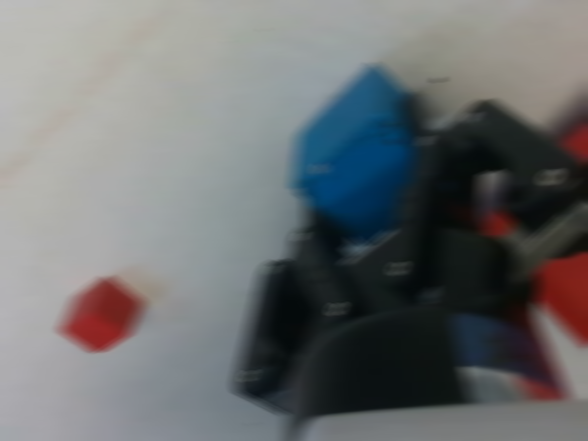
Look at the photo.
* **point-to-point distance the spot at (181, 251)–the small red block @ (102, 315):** 5.8 centimetres.
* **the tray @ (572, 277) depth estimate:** 31.8 centimetres.
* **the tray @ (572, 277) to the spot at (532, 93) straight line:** 11.9 centimetres.
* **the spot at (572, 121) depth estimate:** 26.1 centimetres.
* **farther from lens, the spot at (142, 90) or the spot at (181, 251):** The spot at (181, 251).
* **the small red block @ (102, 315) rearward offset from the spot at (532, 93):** 7.0 centimetres.
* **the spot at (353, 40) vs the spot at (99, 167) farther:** The spot at (99, 167).
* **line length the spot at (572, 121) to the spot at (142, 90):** 20.0 centimetres.
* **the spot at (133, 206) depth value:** 30.8 centimetres.
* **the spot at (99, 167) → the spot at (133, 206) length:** 2.8 centimetres.
